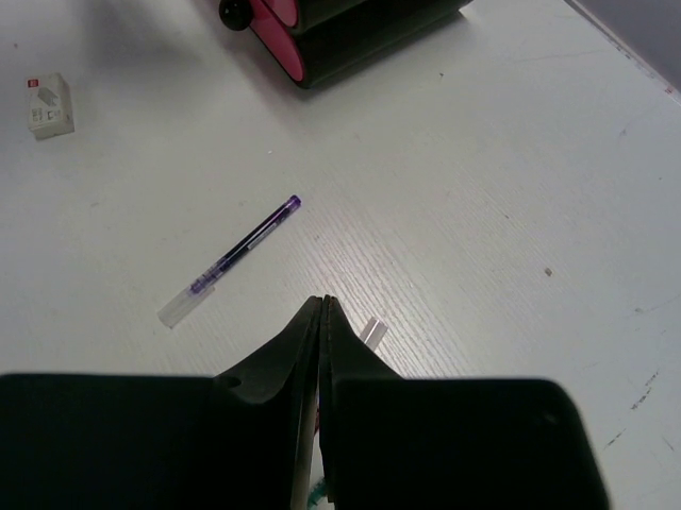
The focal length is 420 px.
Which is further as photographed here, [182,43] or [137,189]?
[182,43]

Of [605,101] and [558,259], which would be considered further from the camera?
[605,101]

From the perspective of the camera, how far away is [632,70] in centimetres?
40.2

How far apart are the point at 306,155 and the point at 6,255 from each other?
25.6cm

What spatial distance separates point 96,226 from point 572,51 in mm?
471

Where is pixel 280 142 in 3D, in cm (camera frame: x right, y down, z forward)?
(-5.3, -10.5, 36.7)

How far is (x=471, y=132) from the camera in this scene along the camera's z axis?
0.375m

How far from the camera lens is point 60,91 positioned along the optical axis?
1.196ft

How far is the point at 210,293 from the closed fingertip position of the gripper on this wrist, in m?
0.197

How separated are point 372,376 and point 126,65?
431 mm

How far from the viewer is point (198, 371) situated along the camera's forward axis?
30.4cm

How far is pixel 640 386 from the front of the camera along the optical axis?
0.306 metres

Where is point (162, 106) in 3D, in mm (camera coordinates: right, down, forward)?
(-163, -141, 378)

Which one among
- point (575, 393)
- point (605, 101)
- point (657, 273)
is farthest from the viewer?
point (605, 101)

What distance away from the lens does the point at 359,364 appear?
87 millimetres

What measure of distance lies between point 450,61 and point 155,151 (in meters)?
0.288

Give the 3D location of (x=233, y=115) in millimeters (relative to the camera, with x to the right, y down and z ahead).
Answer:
(-97, -132, 376)

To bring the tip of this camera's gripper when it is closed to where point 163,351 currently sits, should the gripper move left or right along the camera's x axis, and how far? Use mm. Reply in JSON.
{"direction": "left", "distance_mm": 125}

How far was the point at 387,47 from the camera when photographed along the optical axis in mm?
405

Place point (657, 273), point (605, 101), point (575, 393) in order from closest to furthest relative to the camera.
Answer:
point (575, 393)
point (657, 273)
point (605, 101)

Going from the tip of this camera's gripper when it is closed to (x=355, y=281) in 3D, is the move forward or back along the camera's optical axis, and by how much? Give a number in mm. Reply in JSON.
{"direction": "forward", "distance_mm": 179}

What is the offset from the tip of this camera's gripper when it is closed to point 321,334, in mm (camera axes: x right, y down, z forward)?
(1, 2, -41)

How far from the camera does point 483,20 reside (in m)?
0.418

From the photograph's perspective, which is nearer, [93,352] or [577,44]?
[93,352]

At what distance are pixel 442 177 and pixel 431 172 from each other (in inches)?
0.40

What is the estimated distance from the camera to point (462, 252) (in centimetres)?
33.7

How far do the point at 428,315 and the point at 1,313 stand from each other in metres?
0.326
